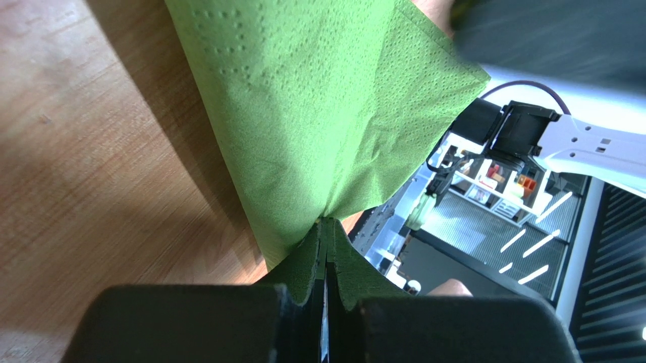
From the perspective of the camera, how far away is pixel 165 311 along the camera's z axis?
32mm

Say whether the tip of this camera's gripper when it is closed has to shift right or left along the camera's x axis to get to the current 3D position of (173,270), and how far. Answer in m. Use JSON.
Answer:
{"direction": "left", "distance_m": 0.044}

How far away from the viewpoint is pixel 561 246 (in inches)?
154.95

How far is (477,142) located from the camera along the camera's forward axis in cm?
48.6

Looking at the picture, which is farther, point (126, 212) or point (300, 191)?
point (300, 191)

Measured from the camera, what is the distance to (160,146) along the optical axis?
0.224 ft

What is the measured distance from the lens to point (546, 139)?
1.343ft

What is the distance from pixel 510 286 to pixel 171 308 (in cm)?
463.2

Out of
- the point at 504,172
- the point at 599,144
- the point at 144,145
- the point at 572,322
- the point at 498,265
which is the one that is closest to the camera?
the point at 144,145

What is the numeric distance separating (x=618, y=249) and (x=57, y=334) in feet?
15.357

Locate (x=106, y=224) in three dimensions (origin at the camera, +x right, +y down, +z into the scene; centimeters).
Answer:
(-4.5, 0.8, 6.6)

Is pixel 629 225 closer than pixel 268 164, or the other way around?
pixel 268 164

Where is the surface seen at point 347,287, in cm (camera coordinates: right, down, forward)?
(0.4, 2.3, 7.3)

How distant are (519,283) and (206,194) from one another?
15.199 feet

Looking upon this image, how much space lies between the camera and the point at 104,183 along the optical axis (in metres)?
0.061

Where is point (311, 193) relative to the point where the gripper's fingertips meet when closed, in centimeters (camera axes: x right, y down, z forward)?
(-0.5, -1.6, -4.0)

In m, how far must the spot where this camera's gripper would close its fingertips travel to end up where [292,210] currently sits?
0.047

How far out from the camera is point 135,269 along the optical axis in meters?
0.080

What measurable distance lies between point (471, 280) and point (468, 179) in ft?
4.500

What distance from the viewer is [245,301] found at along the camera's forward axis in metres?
0.032

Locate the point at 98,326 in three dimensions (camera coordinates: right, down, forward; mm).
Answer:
(-22, 13, 31)

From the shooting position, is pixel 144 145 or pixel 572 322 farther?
pixel 572 322

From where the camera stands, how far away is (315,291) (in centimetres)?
7.2

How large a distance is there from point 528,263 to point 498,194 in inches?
36.11

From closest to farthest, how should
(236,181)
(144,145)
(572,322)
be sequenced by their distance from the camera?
(144,145) < (236,181) < (572,322)

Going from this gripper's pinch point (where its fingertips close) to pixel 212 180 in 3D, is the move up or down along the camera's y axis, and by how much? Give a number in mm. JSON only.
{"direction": "up", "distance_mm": 20}

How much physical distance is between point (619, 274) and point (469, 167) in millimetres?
2020
